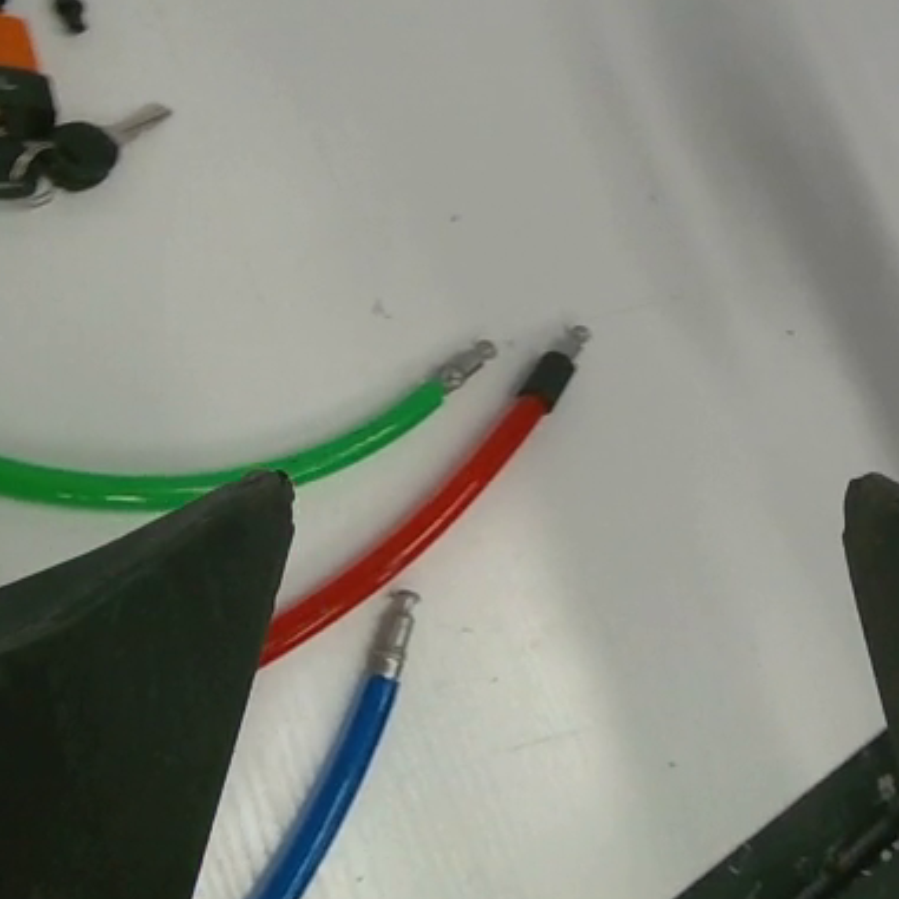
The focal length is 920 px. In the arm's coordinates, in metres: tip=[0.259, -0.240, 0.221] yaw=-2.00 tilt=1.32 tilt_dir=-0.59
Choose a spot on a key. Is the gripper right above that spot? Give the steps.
Key: at (79, 161)
Going straight down, the gripper lands at: (249, 638)
Gap right in the picture ≈ -0.084 m
Gap up in the picture ≈ 0.155 m
Picture right, in the arm's axes = (cos(yaw), sin(yaw)) = (cos(-2.00), sin(-2.00)) = (-0.416, -0.909)
Picture up, in the arm's axes = (-sin(yaw), cos(yaw)) = (0.909, -0.416)
Move = gap right · picture right + gap up · picture up = -0.084 · (-0.416, -0.909) + 0.155 · (0.909, -0.416) = (0.176, 0.012) m
New position = tip + move = (0.259, -0.240) + (0.176, 0.012) = (0.435, -0.228) m
Length of the move = √(0.176² + 0.012²) = 0.176 m
Lined up (within 0.02 m)? 0.176 ≥ 0.02, so no
